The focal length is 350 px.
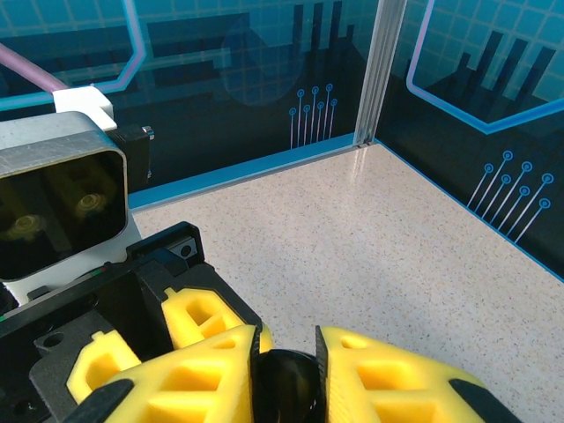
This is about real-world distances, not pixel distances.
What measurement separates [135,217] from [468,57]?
2.200ft

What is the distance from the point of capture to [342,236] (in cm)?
61.6

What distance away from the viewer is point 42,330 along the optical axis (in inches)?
4.76

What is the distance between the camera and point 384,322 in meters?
0.49

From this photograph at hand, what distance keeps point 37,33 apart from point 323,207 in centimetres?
52.2

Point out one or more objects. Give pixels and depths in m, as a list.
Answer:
- black earbud (286, 388): 0.086 m

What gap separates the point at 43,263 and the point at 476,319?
55.1 cm

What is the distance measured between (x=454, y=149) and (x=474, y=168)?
5.8cm

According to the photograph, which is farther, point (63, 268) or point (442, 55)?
point (442, 55)

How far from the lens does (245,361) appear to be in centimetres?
6.9

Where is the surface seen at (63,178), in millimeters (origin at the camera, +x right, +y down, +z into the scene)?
(-61, -10, 96)

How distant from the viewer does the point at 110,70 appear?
1.796 ft

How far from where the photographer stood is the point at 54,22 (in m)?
0.48

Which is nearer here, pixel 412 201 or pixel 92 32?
pixel 92 32

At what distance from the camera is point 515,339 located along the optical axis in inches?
18.96

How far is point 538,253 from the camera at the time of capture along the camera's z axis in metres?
0.61

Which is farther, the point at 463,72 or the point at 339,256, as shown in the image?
the point at 463,72

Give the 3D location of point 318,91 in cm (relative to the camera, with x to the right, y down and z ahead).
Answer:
(7.9, -27.7, 77.0)
